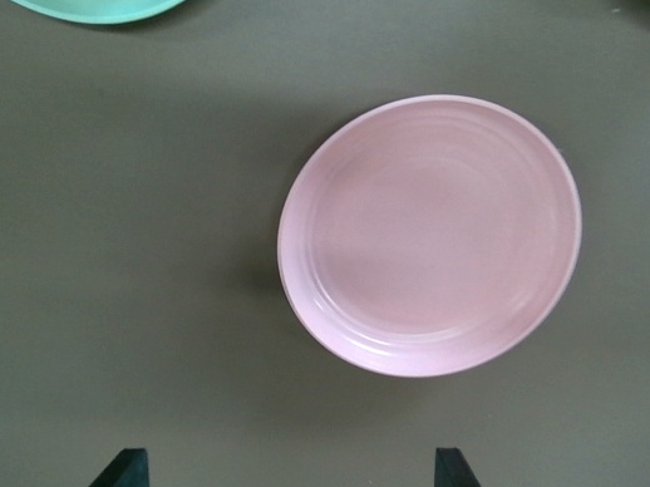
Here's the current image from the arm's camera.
Operator: If this photo were printed and then turned round through a full circle, which side would the pink plate near 429,231 be on, right or left? Return JSON.
Robot: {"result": "right"}
Operator: Suppose a robot must pull the pink plate near 429,231, not push it, so it lines up with the image centre. Which side of the pink plate near 429,231 should the gripper hold, right or left? Return JSON.
Robot: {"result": "left"}
